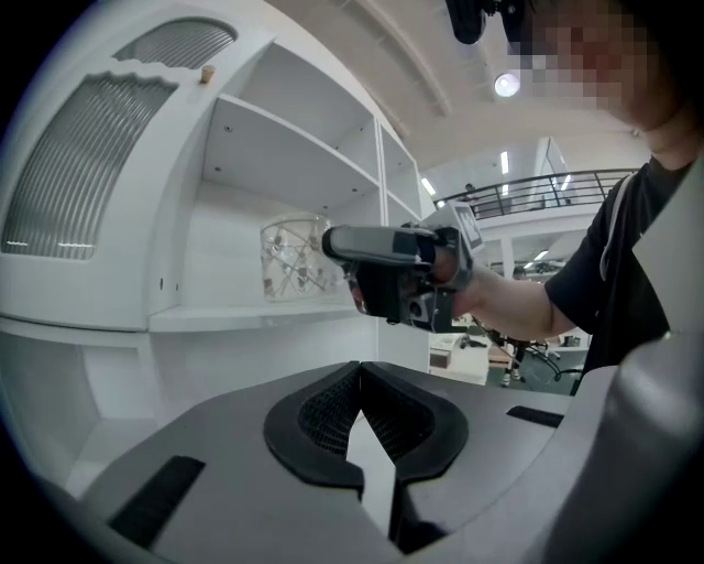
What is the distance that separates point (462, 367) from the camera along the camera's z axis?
0.984m

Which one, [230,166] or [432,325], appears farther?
[230,166]

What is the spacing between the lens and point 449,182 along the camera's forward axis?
381.6 cm

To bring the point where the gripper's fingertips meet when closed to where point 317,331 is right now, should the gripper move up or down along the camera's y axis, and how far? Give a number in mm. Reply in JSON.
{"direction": "down", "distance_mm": 103}

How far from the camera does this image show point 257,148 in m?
0.239

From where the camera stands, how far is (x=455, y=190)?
150.51 inches

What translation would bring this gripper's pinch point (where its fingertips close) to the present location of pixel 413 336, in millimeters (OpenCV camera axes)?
(221, 158, 511)

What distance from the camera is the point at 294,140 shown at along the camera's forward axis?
0.238 meters

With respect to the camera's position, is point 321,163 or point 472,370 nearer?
point 321,163

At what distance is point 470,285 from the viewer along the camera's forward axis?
0.184 m

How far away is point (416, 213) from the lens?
2.015 feet

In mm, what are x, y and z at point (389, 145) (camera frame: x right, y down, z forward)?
(134, -528, 527)

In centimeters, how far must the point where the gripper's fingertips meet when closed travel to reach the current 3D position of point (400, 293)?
10.1

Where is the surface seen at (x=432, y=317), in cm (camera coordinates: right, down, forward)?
(8.1, 3.6, 16.3)

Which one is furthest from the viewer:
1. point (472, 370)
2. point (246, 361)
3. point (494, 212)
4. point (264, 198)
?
point (494, 212)

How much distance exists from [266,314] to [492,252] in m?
4.654

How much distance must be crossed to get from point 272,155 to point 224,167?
0.121 meters

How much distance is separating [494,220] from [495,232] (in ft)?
0.826

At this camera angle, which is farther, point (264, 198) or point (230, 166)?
point (264, 198)

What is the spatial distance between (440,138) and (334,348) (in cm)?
483.2

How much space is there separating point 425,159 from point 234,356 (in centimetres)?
514.8

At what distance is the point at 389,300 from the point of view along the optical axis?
19.0cm

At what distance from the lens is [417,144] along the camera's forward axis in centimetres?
331.2

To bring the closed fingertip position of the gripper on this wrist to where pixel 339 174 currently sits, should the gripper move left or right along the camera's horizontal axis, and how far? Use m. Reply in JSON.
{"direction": "left", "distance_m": 0.044}

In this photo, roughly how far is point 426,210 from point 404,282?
147.9 cm

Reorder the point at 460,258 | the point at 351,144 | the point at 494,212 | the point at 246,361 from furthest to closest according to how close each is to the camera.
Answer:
the point at 494,212, the point at 351,144, the point at 246,361, the point at 460,258

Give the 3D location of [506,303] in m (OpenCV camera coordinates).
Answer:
(0.201, 0.027, 0.175)
